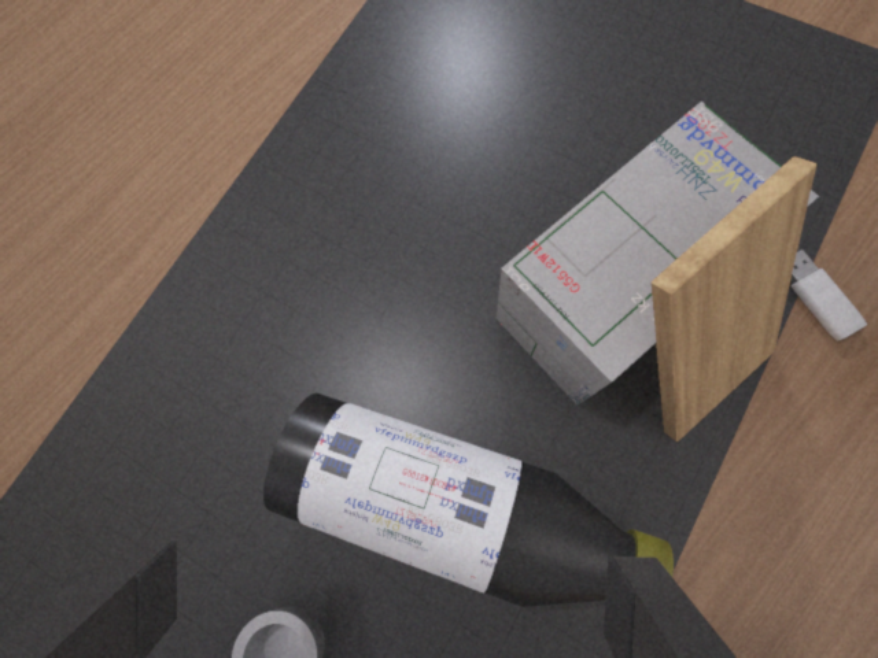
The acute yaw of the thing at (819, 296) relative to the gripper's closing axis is 59 degrees.
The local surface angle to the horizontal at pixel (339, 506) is 28 degrees.
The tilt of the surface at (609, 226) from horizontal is 0 degrees.
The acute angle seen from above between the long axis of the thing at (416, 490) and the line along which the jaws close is 17 degrees.
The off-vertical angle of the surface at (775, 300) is 27 degrees.
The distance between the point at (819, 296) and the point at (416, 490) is 0.207 m.
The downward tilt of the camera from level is 74 degrees.
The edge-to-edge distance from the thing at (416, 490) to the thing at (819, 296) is 0.128 m.
